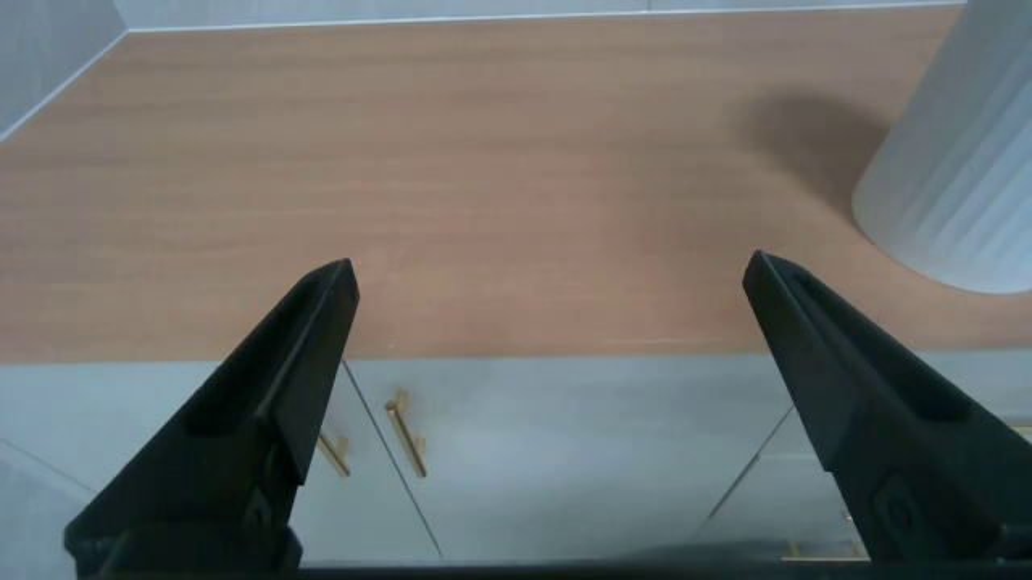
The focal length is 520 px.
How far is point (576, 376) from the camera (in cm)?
43.5
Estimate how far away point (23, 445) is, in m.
0.548
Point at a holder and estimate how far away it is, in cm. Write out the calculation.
Location: (955, 161)
Edge pixels: (942, 45), (942, 282)
Size in pixels = 282 − 45 = 237 px
True size ≈ 17.7 cm
Distance = focal length × true size ÷ size in pixels = 520 × 17.7 ÷ 237 = 38.8 cm
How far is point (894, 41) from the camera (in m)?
0.713
